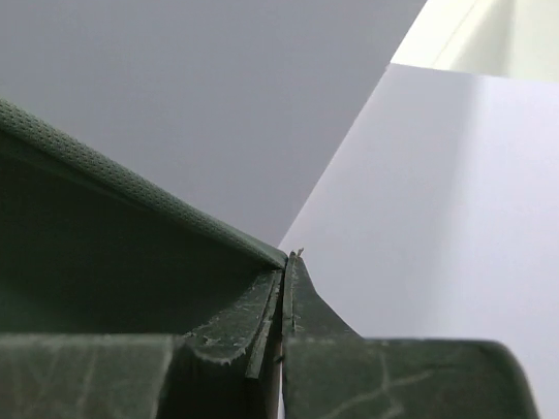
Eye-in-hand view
I want to know how far the spot at pixel 331,144 is from the camera. I need it in millimeters. No need to be exact. Spell it out.
Answer:
Eight hundred twenty-seven millimetres.
From the camera's point of view, is the spot at pixel 525,297 or the spot at pixel 18,96 farther away?
Answer:
The spot at pixel 18,96.
So is the spot at pixel 552,391 further from the camera than 880 millimetres, would you say? True or false?
Answer:
False.
Depth reading at the spot at pixel 307,101? I need it in millimeters. No need to be exact. Spell it out.
Answer:
Seven hundred eighty-one millimetres.
i need the depth for the spot at pixel 187,35
I need it in millimeters. No need to be exact. Spell it out.
Answer:
Six hundred eighty-two millimetres.
Tell me the distance from the viewpoint to the spot at pixel 557,103. I need it in millimeters. No need to be exact. Spell it out.
Answer:
Five hundred twenty-eight millimetres.
dist the spot at pixel 331,144 to the spot at pixel 552,391? I need it in millimeters. No need to be exact. Spell it out.
Answer:
Five hundred sixty-one millimetres.
